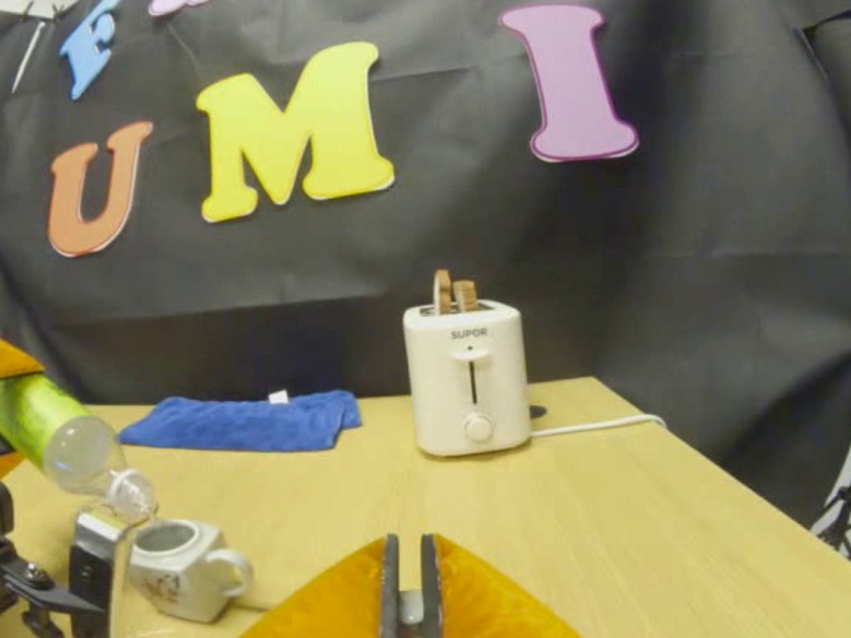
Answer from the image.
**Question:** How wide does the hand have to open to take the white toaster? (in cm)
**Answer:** ~11.9 centimetres

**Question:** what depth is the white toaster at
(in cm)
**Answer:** ~47.9 centimetres

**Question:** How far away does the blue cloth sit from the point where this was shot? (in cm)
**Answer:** ~66.0 centimetres

